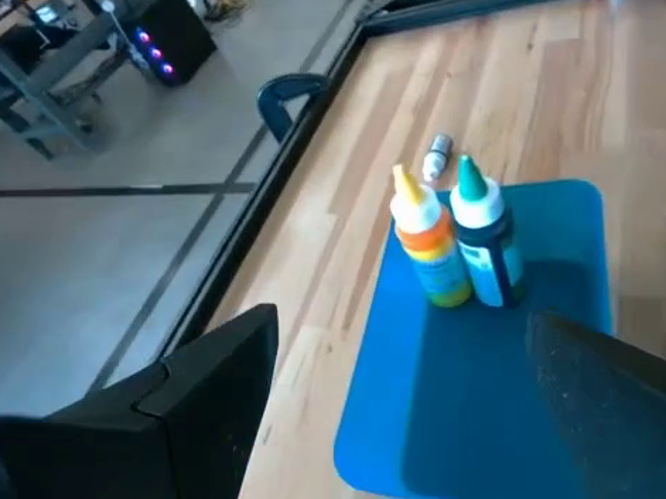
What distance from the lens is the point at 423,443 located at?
0.869 ft

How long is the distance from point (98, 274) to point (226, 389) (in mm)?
2386

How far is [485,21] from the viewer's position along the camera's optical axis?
539 millimetres

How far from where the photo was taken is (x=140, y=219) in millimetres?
2371

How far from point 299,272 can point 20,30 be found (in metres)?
3.461

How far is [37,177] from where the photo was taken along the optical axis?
335.8cm

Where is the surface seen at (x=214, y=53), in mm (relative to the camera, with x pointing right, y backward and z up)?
(-882, -3510, 1475)

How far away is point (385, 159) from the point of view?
455 mm

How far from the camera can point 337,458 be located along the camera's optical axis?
28.6 centimetres

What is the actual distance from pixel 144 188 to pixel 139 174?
0.651 feet

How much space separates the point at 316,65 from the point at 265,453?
266.6 centimetres

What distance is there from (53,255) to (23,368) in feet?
2.391

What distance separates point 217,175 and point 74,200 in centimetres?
111.8

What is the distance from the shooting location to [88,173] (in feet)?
9.950

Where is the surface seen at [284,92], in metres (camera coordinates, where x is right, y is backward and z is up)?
(-0.057, -0.567, 0.192)

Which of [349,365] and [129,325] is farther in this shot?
[129,325]

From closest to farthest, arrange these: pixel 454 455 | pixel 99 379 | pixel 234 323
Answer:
pixel 234 323, pixel 454 455, pixel 99 379

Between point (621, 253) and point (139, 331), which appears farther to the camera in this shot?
point (139, 331)

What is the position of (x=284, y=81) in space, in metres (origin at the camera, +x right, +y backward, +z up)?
(-0.057, -0.560, 0.203)

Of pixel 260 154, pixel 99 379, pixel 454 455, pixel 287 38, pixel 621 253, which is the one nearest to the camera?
pixel 454 455

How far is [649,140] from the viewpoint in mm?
330

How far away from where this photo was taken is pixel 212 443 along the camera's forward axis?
0.241 ft

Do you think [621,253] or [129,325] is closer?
[621,253]
